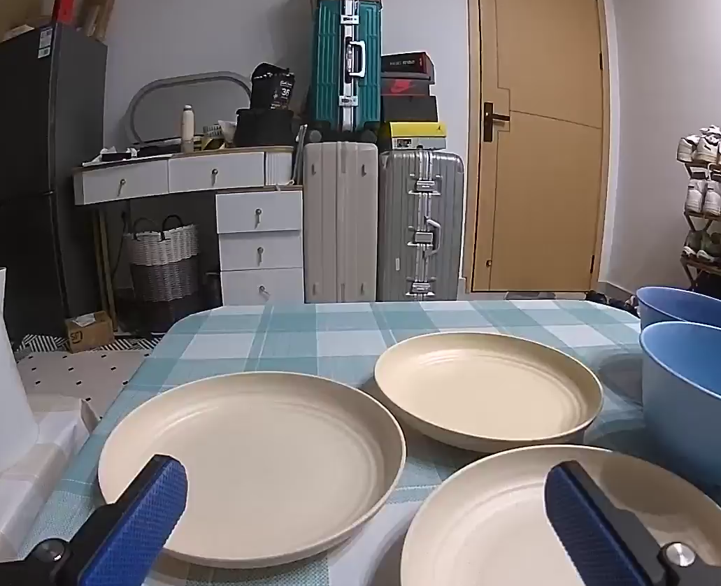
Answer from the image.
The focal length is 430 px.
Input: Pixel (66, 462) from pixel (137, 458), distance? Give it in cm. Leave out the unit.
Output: 29.1
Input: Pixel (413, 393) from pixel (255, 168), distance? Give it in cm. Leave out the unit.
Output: 162.5
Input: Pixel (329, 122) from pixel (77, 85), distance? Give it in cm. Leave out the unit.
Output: 141.9
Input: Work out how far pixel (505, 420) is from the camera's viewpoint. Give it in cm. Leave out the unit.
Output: 36.4
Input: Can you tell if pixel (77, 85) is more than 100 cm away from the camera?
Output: yes
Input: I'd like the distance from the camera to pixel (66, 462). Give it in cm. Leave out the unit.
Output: 44.5
